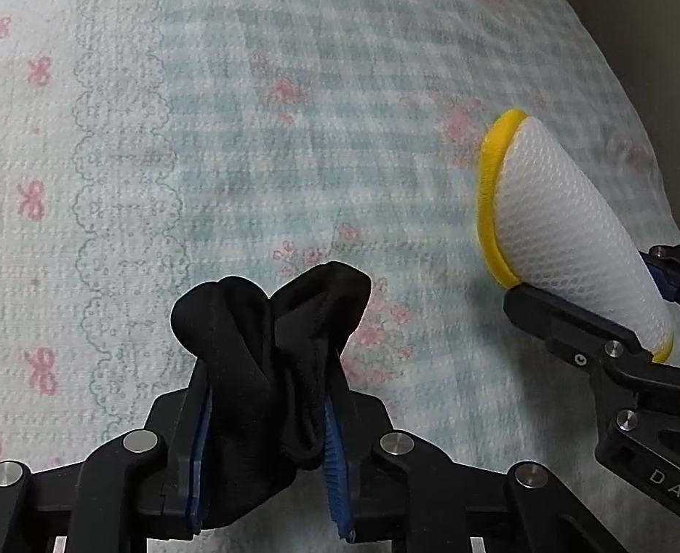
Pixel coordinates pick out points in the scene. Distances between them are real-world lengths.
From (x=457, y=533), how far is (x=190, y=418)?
0.06 metres

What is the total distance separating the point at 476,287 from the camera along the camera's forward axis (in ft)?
0.61

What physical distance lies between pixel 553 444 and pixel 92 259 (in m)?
0.21

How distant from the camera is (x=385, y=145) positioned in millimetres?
192

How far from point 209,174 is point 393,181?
7.7cm

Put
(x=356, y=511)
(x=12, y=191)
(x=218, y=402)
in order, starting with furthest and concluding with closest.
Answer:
(x=12, y=191)
(x=218, y=402)
(x=356, y=511)

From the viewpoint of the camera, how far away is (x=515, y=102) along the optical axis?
237 mm

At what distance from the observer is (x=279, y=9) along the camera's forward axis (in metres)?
0.19

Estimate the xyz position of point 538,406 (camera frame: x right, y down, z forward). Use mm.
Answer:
(91, 59, 183)

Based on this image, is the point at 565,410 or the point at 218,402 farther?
the point at 565,410

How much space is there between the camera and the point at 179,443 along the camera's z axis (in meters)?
0.08

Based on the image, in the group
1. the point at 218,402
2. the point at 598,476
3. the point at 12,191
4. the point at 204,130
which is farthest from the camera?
the point at 598,476

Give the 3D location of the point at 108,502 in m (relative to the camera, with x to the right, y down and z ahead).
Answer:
(-0.035, 0.037, 0.058)

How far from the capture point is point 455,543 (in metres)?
0.06

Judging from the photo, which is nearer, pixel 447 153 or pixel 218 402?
pixel 218 402

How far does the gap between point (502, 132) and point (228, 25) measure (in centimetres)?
13.4

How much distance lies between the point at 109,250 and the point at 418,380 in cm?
12.2

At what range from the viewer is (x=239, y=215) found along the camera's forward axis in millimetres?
159

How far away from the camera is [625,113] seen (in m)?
0.29

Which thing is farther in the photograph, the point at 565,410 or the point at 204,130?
the point at 565,410

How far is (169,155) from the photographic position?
15.5 cm

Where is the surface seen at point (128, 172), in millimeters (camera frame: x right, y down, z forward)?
(-77, -38, 148)

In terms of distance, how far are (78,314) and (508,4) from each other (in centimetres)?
33.9
